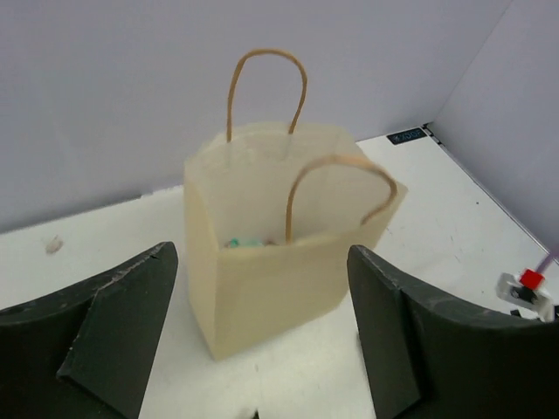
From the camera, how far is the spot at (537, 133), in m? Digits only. 0.663
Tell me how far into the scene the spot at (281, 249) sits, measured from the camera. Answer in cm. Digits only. 28.4
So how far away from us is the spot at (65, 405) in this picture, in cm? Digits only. 7.7
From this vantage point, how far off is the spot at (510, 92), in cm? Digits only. 68.6
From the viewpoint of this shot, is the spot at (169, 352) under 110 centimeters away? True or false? True
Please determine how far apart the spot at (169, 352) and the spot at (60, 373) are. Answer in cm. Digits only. 44.1
